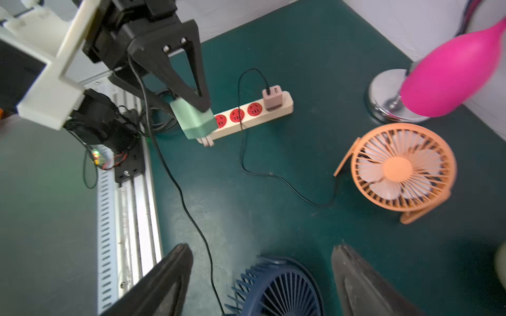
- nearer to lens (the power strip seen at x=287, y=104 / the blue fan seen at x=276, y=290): The blue fan.
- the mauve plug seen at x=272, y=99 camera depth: 0.395 m.
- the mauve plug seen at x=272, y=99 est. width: 0.044 m.
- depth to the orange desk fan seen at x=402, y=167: 0.281 m.
